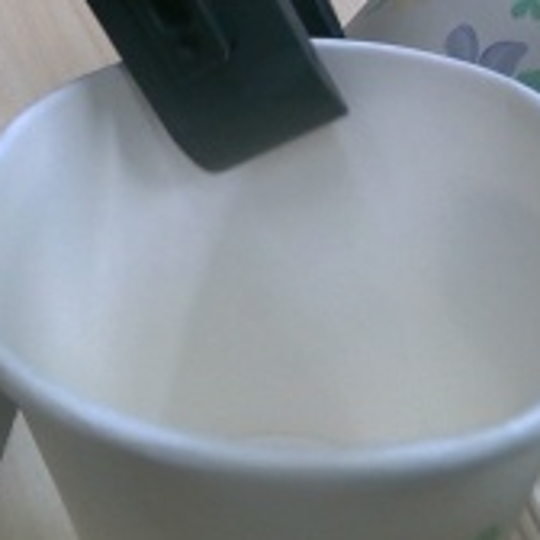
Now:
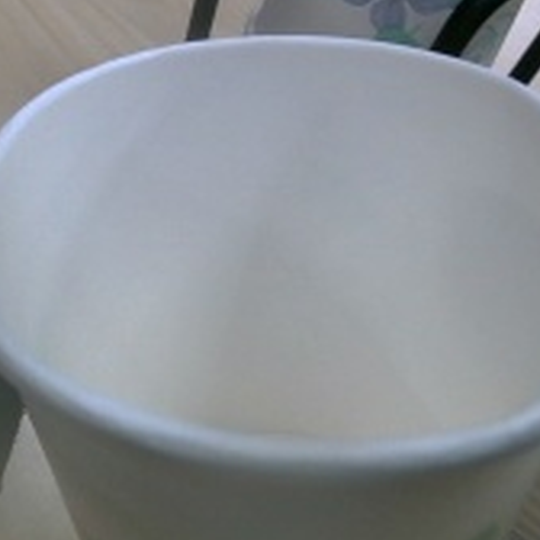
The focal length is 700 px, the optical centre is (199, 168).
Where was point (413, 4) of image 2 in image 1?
hidden
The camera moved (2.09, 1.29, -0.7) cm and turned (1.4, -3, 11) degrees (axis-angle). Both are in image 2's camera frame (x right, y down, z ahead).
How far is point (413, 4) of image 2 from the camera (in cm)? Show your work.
Same point in image 1: hidden, so can't triangulate
Estimated depth ~ 16.0 cm
